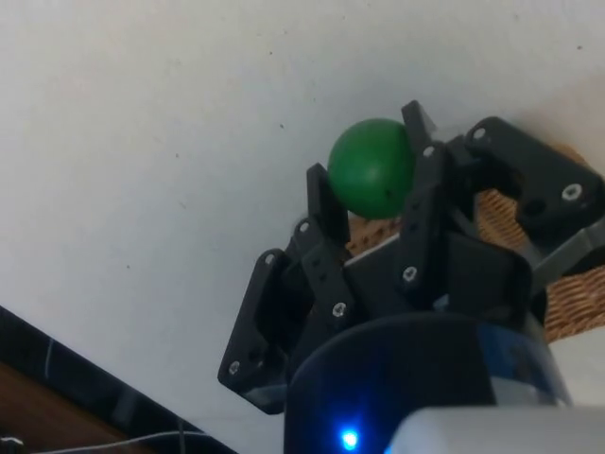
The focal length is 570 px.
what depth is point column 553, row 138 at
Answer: About 41 cm.
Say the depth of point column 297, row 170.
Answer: Point column 297, row 170 sits about 46 cm away.
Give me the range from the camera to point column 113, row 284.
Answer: Approximately 60 cm.
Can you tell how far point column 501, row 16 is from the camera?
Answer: The camera is 36 cm from point column 501, row 16.
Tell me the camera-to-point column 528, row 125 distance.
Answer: Somewhere near 41 cm.
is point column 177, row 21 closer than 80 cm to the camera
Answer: Yes.
